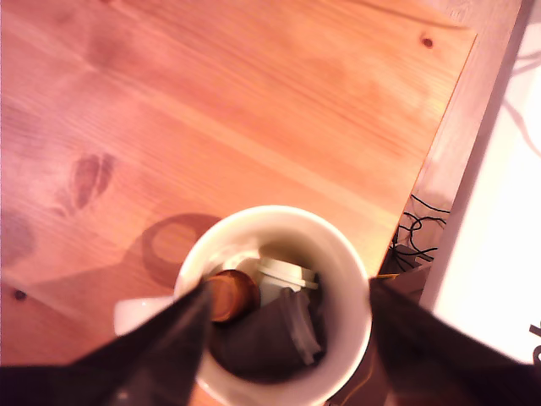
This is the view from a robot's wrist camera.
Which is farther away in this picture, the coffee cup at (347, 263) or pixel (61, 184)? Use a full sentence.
Of the coffee cup at (347, 263) and pixel (61, 184), the more remote from the camera is pixel (61, 184).
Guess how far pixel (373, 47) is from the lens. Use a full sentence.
Pixel (373, 47) lies at roughly 28.6 centimetres from the camera.
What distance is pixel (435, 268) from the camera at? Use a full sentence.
Along the camera's viewing axis, pixel (435, 268) is 25.6 centimetres out.
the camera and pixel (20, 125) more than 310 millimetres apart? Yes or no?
no
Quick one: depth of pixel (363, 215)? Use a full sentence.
Seen from the camera, pixel (363, 215) lies at a depth of 25.4 centimetres.
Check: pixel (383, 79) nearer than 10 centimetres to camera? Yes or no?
no
